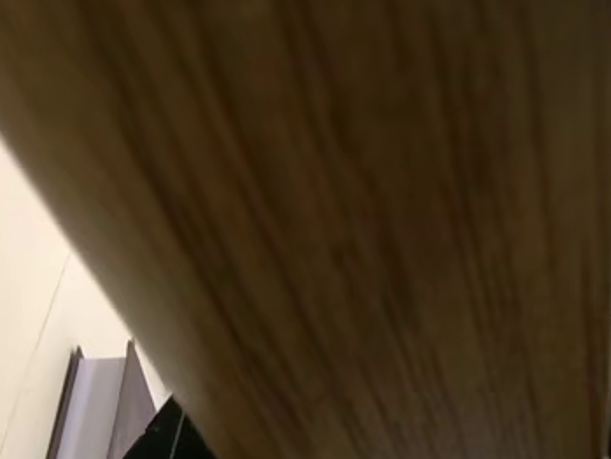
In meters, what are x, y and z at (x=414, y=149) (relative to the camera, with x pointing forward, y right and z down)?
(0.040, 0.006, -0.005)

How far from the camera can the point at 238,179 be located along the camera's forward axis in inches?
1.61

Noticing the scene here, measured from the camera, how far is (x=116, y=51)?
3.7 cm

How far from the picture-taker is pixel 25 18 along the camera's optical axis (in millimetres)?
36

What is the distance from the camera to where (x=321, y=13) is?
36 mm

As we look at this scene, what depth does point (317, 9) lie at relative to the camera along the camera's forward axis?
0.036 m

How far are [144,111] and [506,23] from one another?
2.0 centimetres

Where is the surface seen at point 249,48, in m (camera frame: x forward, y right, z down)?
(0.037, -0.003, -0.010)

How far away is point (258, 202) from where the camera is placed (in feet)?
0.138

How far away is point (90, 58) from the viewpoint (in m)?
0.037

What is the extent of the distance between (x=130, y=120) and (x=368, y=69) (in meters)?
0.014

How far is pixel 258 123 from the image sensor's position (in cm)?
3.9

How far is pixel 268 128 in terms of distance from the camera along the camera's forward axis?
39mm

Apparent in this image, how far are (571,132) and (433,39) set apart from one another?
0.011 meters

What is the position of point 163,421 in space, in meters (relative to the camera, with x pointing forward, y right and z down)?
(0.070, -0.014, 0.020)
